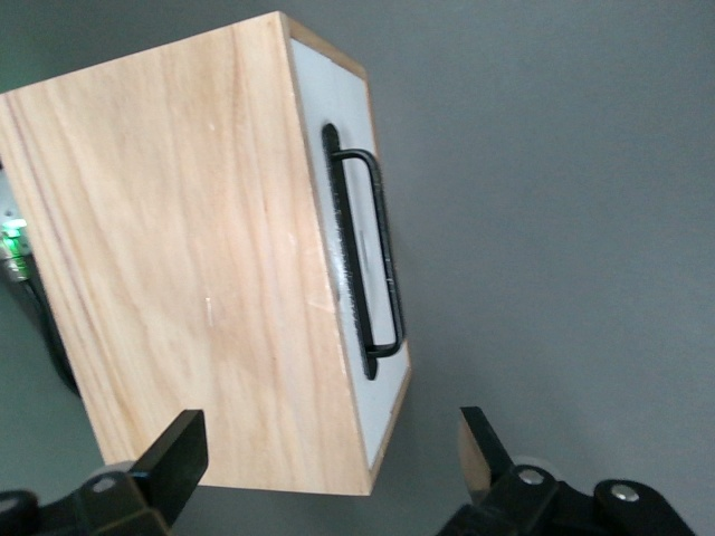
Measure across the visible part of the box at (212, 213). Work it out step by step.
Physical size ≈ 34.7 cm
Edge pixels: (162, 46), (296, 492)
Size in the image = √((296 - 162)² + (492 - 46)²) = 466 px
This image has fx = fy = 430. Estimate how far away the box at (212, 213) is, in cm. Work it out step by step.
Distance from the camera = focal length × physical size / size in the image = 430 × 34.7 / 466 = 32.0 cm
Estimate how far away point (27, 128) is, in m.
0.328
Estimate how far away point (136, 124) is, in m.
0.302
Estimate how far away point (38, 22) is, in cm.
54.0
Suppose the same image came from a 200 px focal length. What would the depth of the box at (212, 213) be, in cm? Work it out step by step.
Distance from the camera = focal length × physical size / size in the image = 200 × 34.7 / 466 = 14.9 cm
